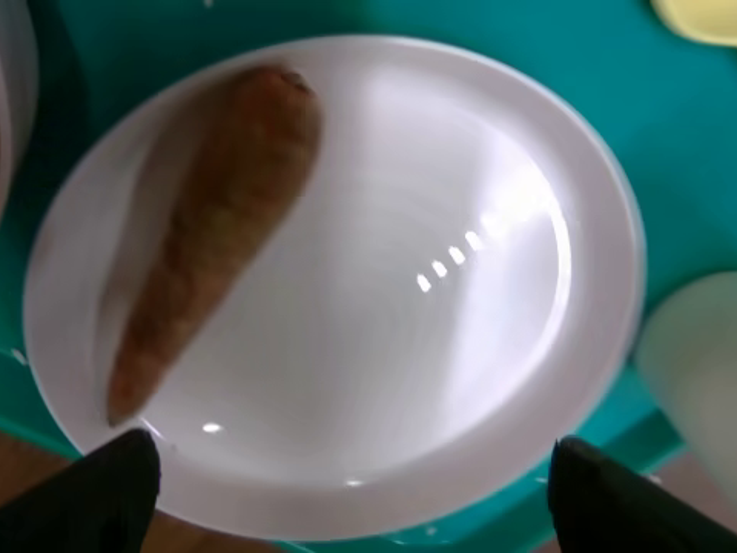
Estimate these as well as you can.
### So how far away from us is the spot at column 166, row 526 in this picture? Answer in centimeters.
roughly 22.0cm

### So how far away from us is the spot at column 722, row 23 in this picture? Answer in centimeters.
roughly 13.3cm

### So how far away from us is the spot at column 281, row 300 in this picture? Answer in centimeters.
roughly 16.2cm

### So how far away from us is the spot at column 508, row 215 in this picture? Answer in centimeters.
roughly 15.9cm

### So how far away from us is the spot at column 485, row 433 in this picture? Answer in centimeters.
roughly 21.3cm

### So how far away from us is the spot at column 464, row 33 in this picture? Answer in centimeters.
roughly 13.3cm

### how far away is the spot at column 435, row 151 from the camera in this shot
Answer in centimeters.
roughly 14.2cm

### I want to know how far the spot at column 464, row 33 is from the spot at column 435, row 151. Answer in centimeters.
roughly 3.1cm

